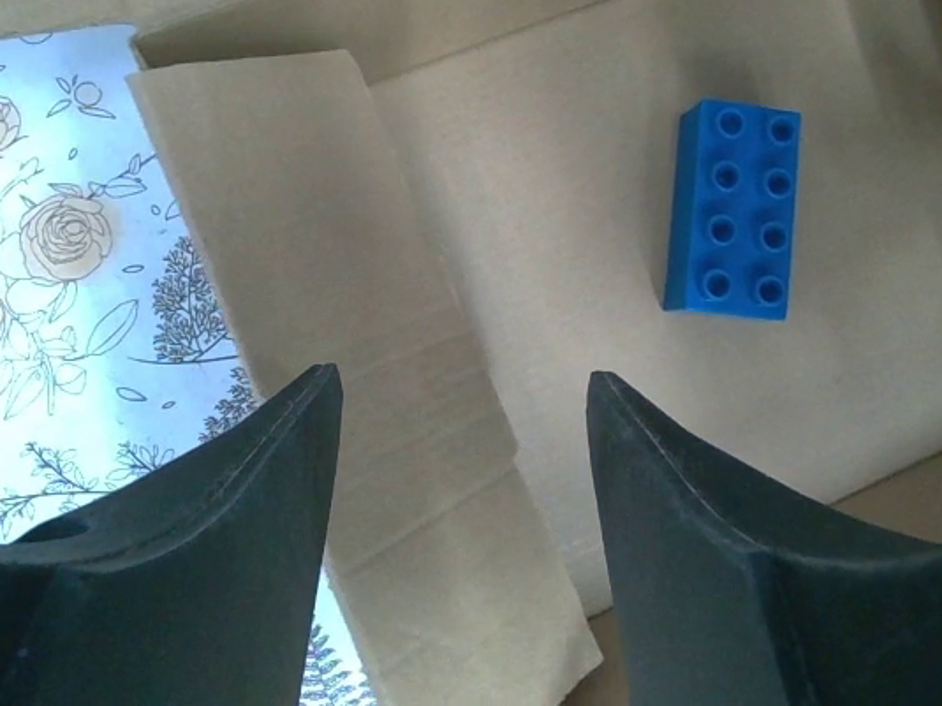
Relative to the small blue brick at pixel (736, 138), the gripper is on the left.
Since the small blue brick at pixel (736, 138) won't move, the box at pixel (441, 32) must go to the right in the image to meet it.
Toward the box at pixel (441, 32), the small blue brick at pixel (736, 138) must move in the image in this vertical direction: up.
